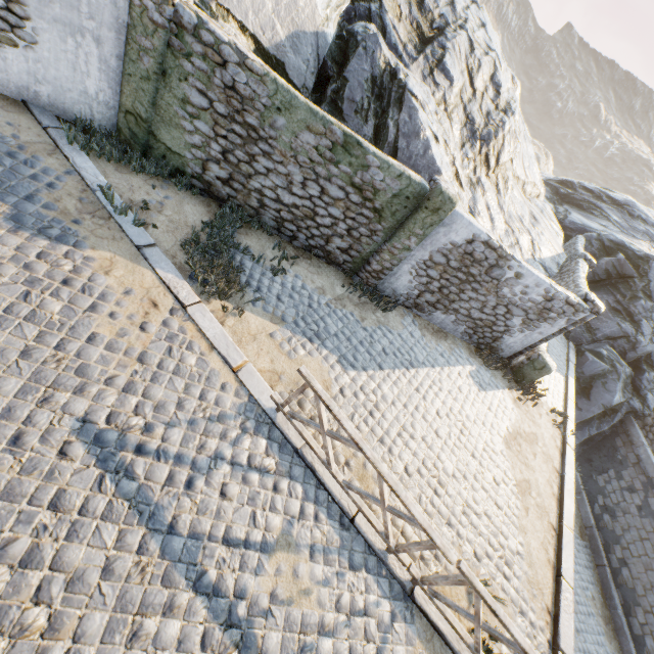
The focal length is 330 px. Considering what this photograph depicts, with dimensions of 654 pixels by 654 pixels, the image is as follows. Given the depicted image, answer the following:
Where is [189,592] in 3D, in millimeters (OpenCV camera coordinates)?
(-1606, 3098, 3820)

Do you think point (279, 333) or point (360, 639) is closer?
point (360, 639)

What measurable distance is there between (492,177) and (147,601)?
1643cm

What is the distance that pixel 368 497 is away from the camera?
508cm

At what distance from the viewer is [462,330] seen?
1038cm

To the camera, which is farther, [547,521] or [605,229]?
[605,229]

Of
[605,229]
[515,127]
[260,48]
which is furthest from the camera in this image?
[605,229]

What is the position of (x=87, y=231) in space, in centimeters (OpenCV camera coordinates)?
(-413, -165, 564)

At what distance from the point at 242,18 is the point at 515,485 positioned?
1250cm

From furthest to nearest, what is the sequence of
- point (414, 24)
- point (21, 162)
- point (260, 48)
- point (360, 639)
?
point (414, 24) > point (260, 48) > point (21, 162) > point (360, 639)

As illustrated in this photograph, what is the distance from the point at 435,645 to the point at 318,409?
158 inches

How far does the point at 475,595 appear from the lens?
4523 mm

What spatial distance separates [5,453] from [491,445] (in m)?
9.32

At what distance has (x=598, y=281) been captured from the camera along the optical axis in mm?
17297

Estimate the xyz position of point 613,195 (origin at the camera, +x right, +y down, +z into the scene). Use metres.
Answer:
(20.31, -9.30, 23.17)

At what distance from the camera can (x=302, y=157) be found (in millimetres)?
6984

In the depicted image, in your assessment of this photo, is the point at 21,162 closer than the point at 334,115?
Yes

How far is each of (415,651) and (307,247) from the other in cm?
808

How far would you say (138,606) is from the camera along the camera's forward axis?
354 centimetres

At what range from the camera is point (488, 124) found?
44.1 feet

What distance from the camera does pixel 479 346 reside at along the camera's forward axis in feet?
35.6

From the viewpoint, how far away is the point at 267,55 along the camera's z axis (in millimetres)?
7953

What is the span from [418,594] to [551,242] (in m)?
16.0
